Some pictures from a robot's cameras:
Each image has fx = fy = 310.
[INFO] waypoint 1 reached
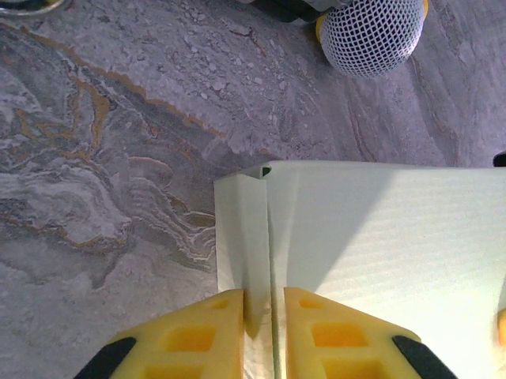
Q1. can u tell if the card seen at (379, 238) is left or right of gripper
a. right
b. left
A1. a

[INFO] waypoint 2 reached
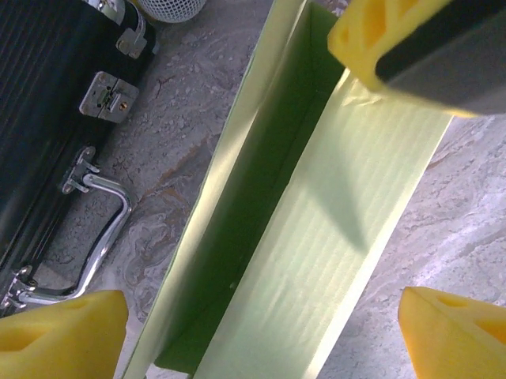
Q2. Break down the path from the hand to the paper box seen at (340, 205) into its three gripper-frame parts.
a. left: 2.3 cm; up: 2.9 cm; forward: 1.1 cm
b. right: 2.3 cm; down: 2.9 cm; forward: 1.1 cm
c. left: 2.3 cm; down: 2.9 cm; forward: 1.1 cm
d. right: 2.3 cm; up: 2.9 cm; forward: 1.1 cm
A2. d

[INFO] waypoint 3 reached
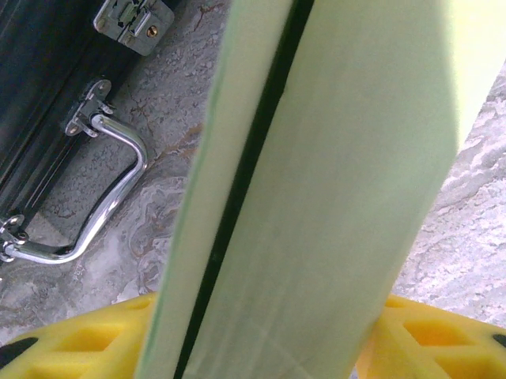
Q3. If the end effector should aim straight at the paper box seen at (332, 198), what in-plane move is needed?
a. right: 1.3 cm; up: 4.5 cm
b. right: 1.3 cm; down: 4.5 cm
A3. a

